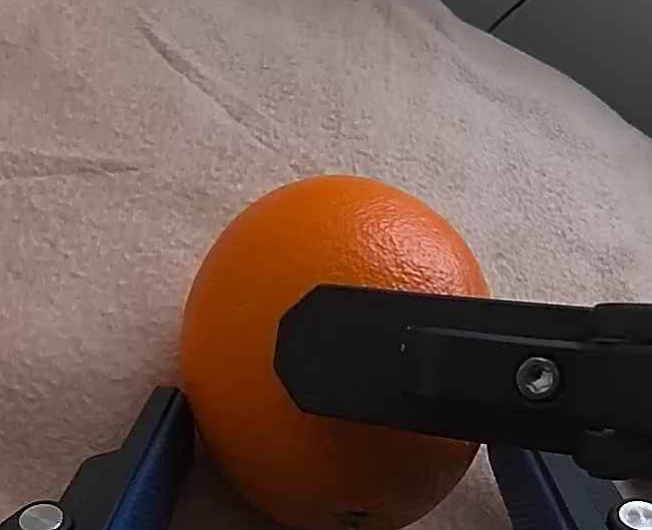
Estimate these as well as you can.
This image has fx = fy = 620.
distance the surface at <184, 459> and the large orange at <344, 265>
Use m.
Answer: About 0.048 meters.
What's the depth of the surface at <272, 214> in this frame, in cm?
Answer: About 11.1 centimeters.
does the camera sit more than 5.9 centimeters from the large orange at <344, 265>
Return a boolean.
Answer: True
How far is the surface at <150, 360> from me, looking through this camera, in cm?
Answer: About 13.3 centimeters.
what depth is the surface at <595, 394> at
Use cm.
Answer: About 6.2 centimeters.
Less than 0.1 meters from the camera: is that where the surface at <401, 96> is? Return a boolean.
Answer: False
